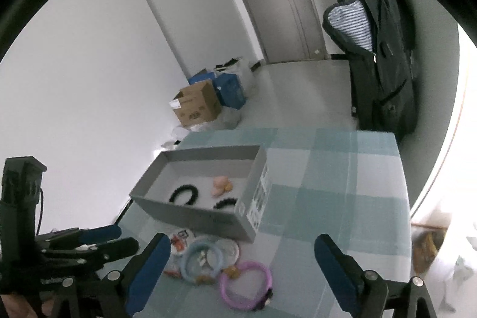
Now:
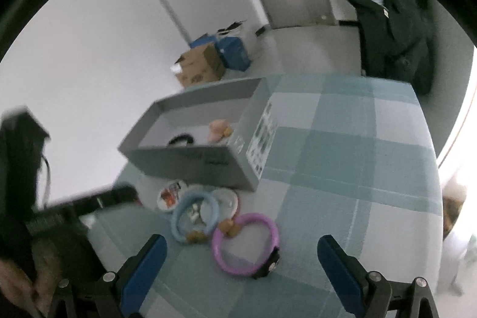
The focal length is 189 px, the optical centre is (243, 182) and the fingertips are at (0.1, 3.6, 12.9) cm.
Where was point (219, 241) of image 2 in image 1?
[223, 282]
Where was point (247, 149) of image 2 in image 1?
[247, 212]
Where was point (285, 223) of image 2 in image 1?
[278, 269]
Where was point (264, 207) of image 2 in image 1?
[260, 256]
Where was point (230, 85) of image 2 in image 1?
[232, 147]
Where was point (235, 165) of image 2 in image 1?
[238, 225]
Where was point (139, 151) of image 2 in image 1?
[149, 201]
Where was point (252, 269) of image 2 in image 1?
[251, 304]
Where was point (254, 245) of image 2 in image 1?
[252, 285]
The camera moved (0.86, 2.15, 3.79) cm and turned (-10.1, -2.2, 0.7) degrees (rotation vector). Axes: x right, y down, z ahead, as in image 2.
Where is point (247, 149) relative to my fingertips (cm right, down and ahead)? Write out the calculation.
Same point in image 1: (247, 212)
Lens distortion: small
Without the rotation = (247, 212) rotated by (10.1, 2.2, -0.7) degrees = (254, 178)
Parallax in y = 178 − 149 = 29 px
Pixels from centre = 178 − 182 = -4 px
Depth = (focal length × move down − pixels from centre × move ahead) ÷ parallax = (189 × 2.15 − (-4) × 3.79) ÷ 29 = (406.35 − (-15.16)) ÷ 29 = 421.51 ÷ 29 = 14.5 cm
Right of the camera = (x − centre x) × depth ÷ focal length = (247 − 243) × 14.5 ÷ 189 = 0.3 cm
Down from the camera = (y − centre y) × depth ÷ focal length = (149 − 182) × 14.5 ÷ 189 = -2.5 cm
Offset = (right, down, depth) − fingertips = (0.3, -2.5, 14.5) − (0.1, 3.6, 12.9) = (0.2, -6.1, 1.6) cm
Between the fingers? no
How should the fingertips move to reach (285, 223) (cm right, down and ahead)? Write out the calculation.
Same point in image 1: (278, 269)
Lens distortion: small
Without the rotation = (278, 269) rotated by (10.1, 2.2, -0.7) degrees = (284, 231)
Parallax in y = 231 − 223 = 8 px, too small to triangulate
Estimated depth ≈ 14.3 cm
Right of the camera ≈ 3.4 cm
Down from the camera ≈ 3.3 cm
Offset = (right, down, depth) − fingertips = (3.4, 3.3, 14.3) − (0.1, 3.6, 12.9) = (3.3, -0.3, 1.4) cm
Between the fingers? maybe
